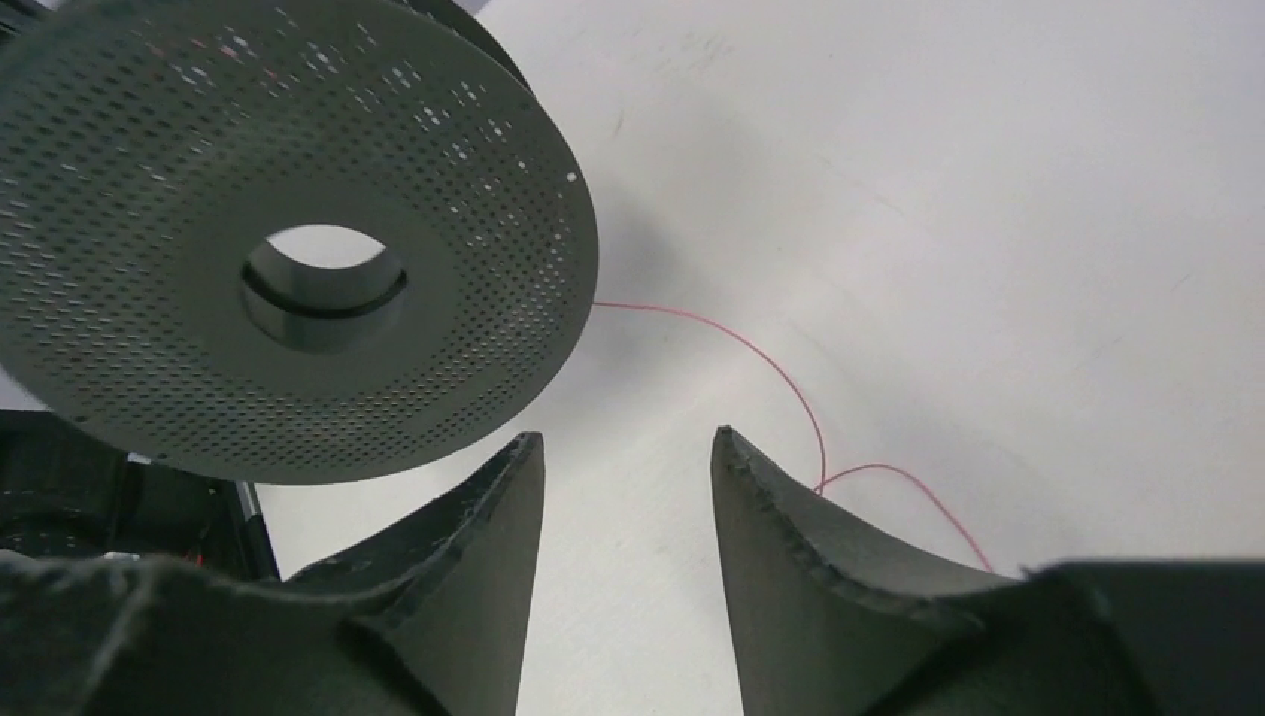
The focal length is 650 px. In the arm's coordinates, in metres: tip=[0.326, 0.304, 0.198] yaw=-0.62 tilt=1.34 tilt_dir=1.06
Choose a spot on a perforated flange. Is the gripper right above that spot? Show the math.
Perforated flange: at (217, 123)
Where the gripper would land: (801, 554)
Error right in the picture ≈ -0.092 m
Error up in the picture ≈ 0.082 m
Picture right, in the arm's axes = (cos(yaw), sin(yaw)) = (cos(-0.62), sin(-0.62)) = (0.814, -0.581)
Picture up, in the arm's axes = (-sin(yaw), cos(yaw)) = (0.581, 0.814)
Move = error right × picture right + error up × picture up = -0.092 × (0.814, -0.581) + 0.082 × (0.581, 0.814) = (-0.027, 0.120) m
Goal = tip + move = (0.326, 0.304) + (-0.027, 0.120) = (0.299, 0.424) m
Distance to move = √((-0.027)² + 0.120²) = 0.123 m
Lined up (within 0.02 m)? 0.123 ≥ 0.02, so no
